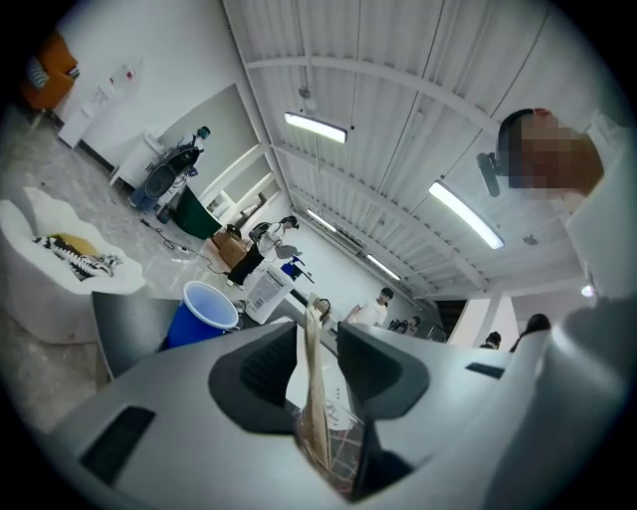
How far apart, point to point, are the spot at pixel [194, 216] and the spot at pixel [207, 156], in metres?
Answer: Estimated: 1.27 metres.
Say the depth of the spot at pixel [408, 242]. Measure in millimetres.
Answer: That's 3072 millimetres.
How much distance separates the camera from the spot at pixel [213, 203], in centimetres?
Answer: Roughly 325 centimetres from the viewpoint.
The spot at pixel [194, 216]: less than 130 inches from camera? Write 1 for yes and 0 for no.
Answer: 1
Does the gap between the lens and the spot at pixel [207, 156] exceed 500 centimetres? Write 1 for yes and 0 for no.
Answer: 0
